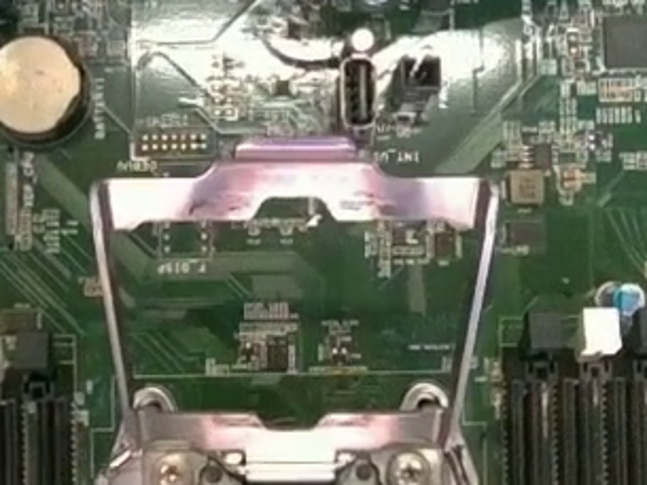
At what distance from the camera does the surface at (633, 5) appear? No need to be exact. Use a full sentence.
From the lens, the surface at (633, 5) is about 18 centimetres away.
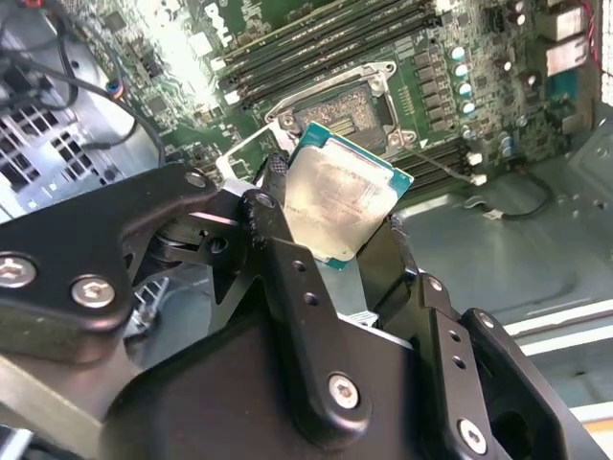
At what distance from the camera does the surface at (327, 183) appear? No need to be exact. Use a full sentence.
From the lens, the surface at (327, 183) is about 14 centimetres away.
